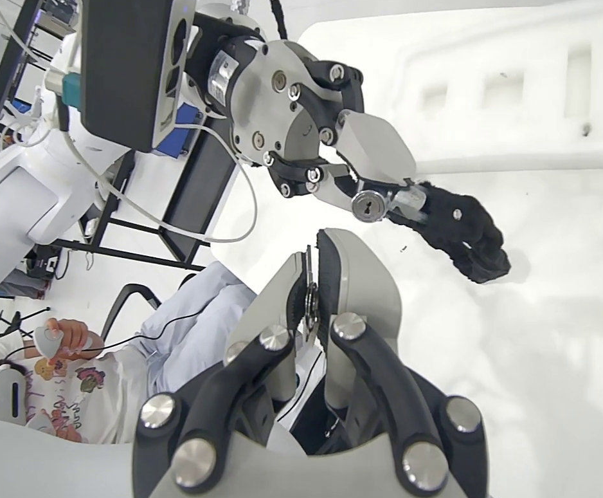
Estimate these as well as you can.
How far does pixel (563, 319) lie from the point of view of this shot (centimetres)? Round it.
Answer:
31 centimetres
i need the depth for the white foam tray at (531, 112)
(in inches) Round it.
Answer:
14 inches
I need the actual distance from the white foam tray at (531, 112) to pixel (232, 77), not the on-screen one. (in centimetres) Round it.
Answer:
36 centimetres
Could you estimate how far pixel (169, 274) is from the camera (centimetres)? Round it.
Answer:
202 centimetres
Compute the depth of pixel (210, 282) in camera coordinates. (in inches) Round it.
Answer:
35 inches
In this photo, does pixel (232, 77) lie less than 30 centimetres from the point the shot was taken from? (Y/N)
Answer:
Y
